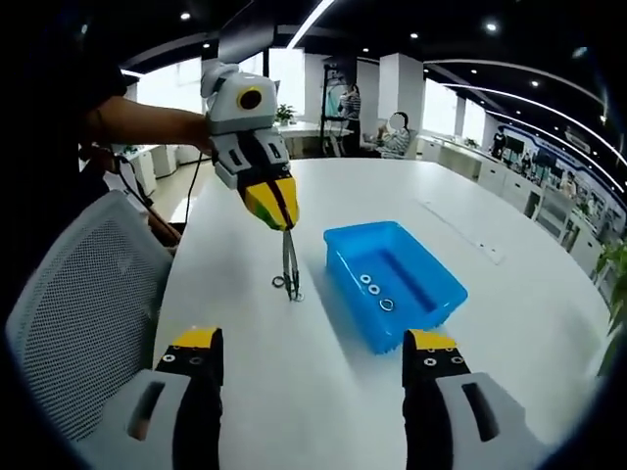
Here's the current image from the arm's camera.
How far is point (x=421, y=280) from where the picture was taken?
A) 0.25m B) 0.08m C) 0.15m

A) 0.25m

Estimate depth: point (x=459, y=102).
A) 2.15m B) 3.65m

B) 3.65m

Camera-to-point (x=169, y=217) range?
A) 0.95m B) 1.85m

B) 1.85m

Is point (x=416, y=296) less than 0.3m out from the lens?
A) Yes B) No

A) Yes

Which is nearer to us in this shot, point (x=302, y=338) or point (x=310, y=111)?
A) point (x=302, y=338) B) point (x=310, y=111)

A) point (x=302, y=338)

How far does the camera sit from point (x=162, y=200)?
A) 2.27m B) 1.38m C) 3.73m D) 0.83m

A) 2.27m

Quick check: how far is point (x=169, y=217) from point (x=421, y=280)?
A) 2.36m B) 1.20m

A) 2.36m

